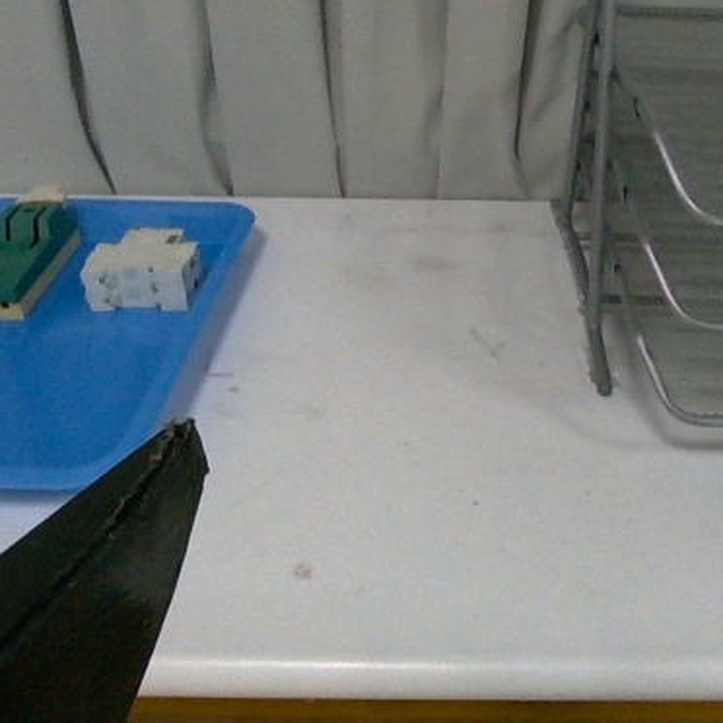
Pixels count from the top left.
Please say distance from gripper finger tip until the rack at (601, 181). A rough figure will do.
430 millimeters
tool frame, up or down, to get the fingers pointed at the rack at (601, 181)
down
